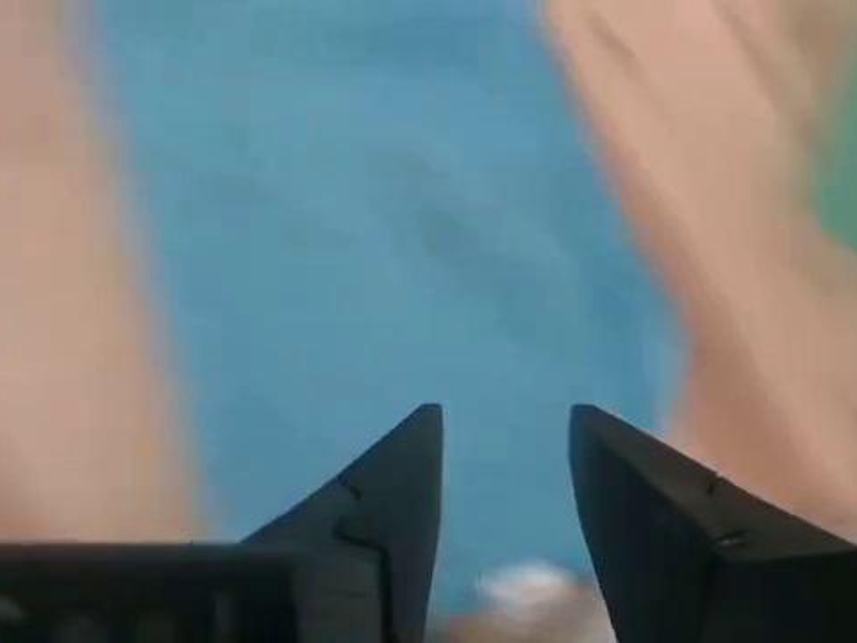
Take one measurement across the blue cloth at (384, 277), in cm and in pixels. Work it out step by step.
True size ≈ 15.0 cm
Endpoints: (170, 331), (622, 219)
Apparent size = √((622 - 170)² + (331 - 219)²) = 466 px
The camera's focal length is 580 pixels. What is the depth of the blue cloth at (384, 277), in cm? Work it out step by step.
Depth = focal length · true size / apparent size = 580 · 15.0 / 466 = 18.7 cm
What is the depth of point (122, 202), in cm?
17.0
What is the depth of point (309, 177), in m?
0.18
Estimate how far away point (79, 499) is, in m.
0.15
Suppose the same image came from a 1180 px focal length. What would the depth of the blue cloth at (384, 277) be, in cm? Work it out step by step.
Depth = focal length · true size / apparent size = 1180 · 15.0 / 466 = 38.0 cm
